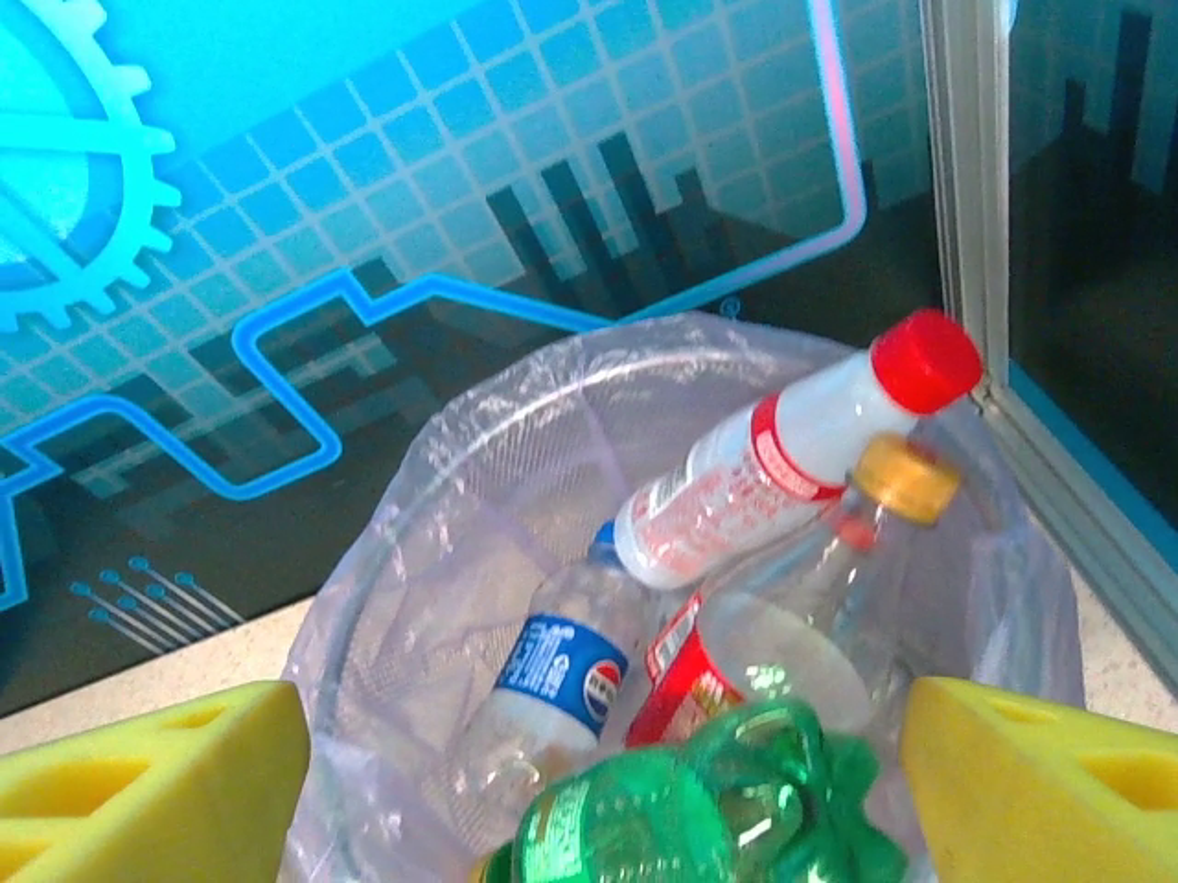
(1) I need the 3D location of the green bottle in the camera's coordinate frame (x right, y down, z forward). What is it in cm?
Solution: 4.1, 8.9, 18.0
